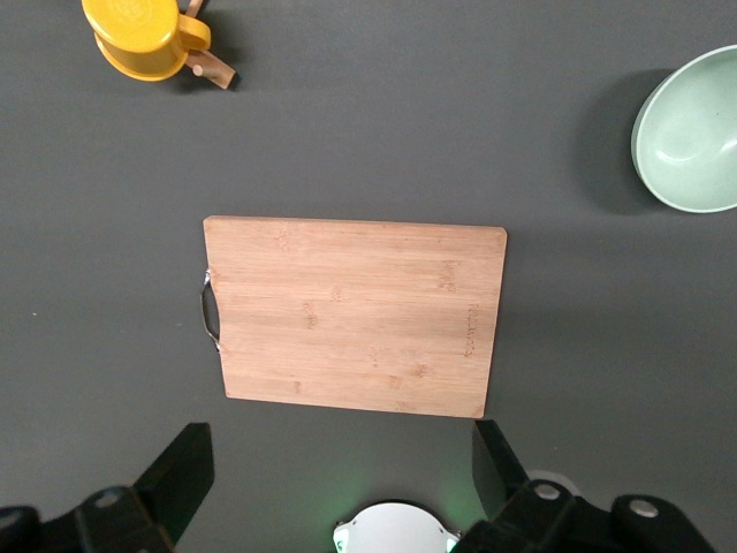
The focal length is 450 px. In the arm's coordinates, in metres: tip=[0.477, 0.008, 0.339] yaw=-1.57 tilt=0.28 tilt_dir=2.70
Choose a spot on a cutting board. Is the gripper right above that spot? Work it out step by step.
Cutting board: pixel (343, 313)
Going straight down, the gripper lands at: (399, 234)
Offset right in the picture ≈ -0.065 m
Offset up in the picture ≈ -0.094 m
Picture right, in the arm's axes = (cos(yaw), sin(yaw)) = (cos(-1.57), sin(-1.57)) = (0.001, -1.000)
Picture up, in the arm's axes = (-sin(yaw), cos(yaw)) = (1.000, 0.001)
Move = offset right × picture right + offset up × picture up = -0.065 × (0.001, -1.000) + (-0.094) × (1.000, 0.001) = (-0.094, 0.065) m
Goal = tip + move = (0.477, 0.008) + (-0.094, 0.065) = (0.383, 0.073) m
Length of the move = √((-0.094)² + 0.065²) = 0.114 m
Lined up (within 0.02 m)? 0.114 ≥ 0.02, so no
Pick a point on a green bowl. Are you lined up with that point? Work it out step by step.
Green bowl: pixel (684, 133)
Going straight down, the gripper lands at: (399, 234)
Offset right in the picture ≈ 0.265 m
Offset up in the picture ≈ 0.099 m
Picture right, in the arm's axes = (cos(yaw), sin(yaw)) = (cos(-1.57), sin(-1.57)) = (0.001, -1.000)
Picture up, in the arm's axes = (-sin(yaw), cos(yaw)) = (1.000, 0.001)
Move = offset right × picture right + offset up × picture up = 0.265 × (0.001, -1.000) + 0.099 × (1.000, 0.001) = (0.099, -0.265) m
Goal = tip + move = (0.477, 0.008) + (0.099, -0.265) = (0.576, -0.257) m
Length of the move = √(0.099² + (-0.265)²) = 0.283 m
Lined up (within 0.02 m)? 0.283 ≥ 0.02, so no
